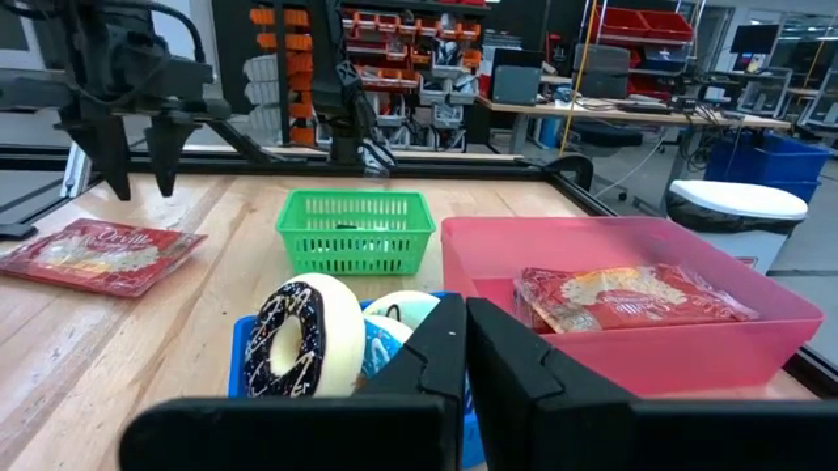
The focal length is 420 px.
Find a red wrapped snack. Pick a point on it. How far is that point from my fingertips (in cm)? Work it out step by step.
Where the fingertips would meet: pixel (462, 310), depth: about 10.9 cm
Red wrapped snack: pixel (629, 300), depth: about 34.2 cm
Forward = object depth - fingertip depth = 34.2 - 10.9 = 23.3 cm
Right of the fingertips: about 15.8 cm
Down from the fingertips: about 3.2 cm
Straight-line distance = sqrt(forward^2 + right^2 + down^2) = sqrt(23.3^2 + 15.8^2 + 3.2^2) = 28.3 cm
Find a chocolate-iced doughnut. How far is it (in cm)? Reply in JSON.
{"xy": [291, 343], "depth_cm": 23.0}
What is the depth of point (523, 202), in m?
0.679
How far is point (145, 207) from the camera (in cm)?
55.9
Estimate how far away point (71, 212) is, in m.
0.530
